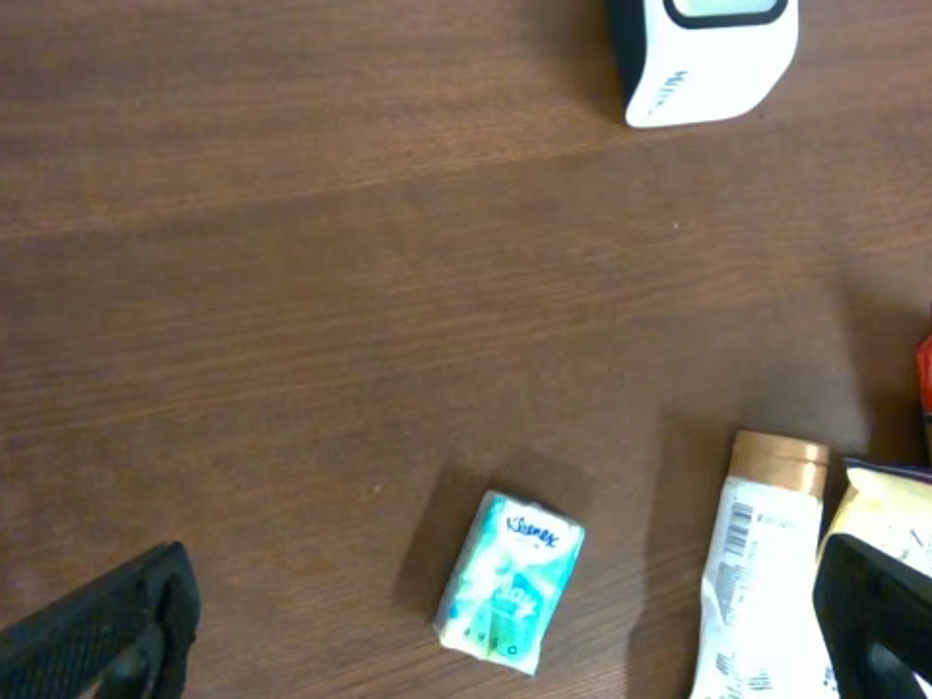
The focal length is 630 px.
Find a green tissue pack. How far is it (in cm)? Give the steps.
Position in the image: (523, 542)
Endpoints: (480, 659), (536, 506)
Size in pixels = √((536 − 480)² + (659 − 506)²) = 163 px
True size ≈ 7.7 cm
Depth = focal length × true size ÷ size in pixels = 630 × 7.7 ÷ 163 = 29.8 cm
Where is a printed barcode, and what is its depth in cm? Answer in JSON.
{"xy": [738, 521], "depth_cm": 33.6}
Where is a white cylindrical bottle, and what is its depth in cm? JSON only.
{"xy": [762, 643], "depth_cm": 32.2}
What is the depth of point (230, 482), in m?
0.32
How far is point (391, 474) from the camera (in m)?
0.33
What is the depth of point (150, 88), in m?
0.34
